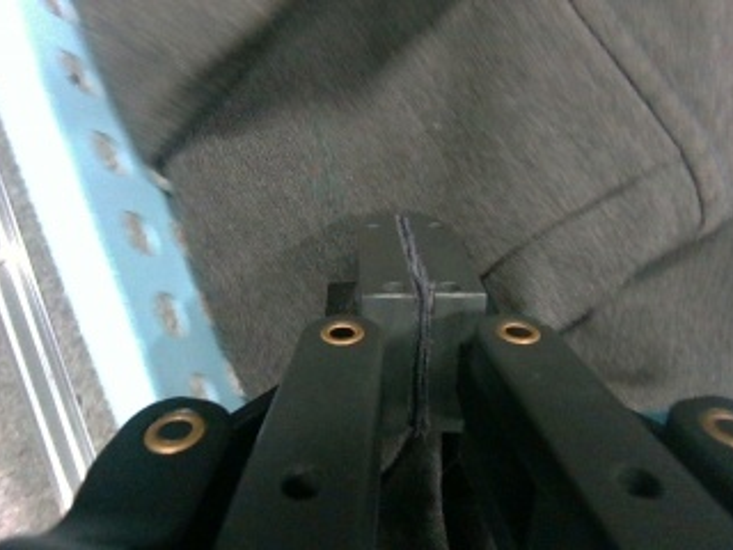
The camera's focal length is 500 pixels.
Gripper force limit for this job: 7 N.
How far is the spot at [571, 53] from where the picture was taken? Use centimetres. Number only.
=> 14.6
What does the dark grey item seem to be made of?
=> It seems to be made of woven or knitted fabric.
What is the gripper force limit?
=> 7 N
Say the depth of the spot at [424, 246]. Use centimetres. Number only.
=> 10.7
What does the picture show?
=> A black gripper is pinching a fold of dark grey fabric, with a light blue strip with holes beside it.
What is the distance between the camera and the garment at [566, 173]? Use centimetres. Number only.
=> 14.6
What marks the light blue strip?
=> A row of round holes.
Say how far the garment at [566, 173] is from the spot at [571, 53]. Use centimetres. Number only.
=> 3.5
